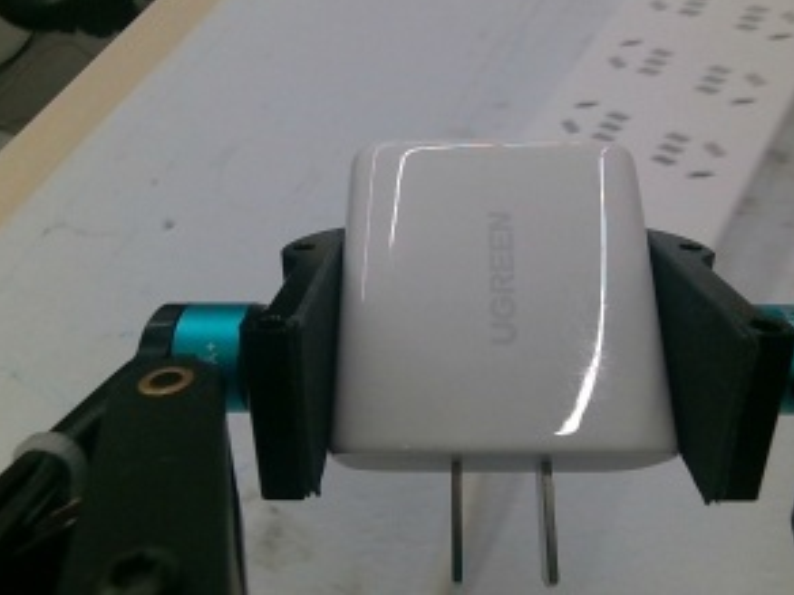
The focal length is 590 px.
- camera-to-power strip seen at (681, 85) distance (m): 0.24
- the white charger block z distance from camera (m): 0.09
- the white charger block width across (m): 0.05
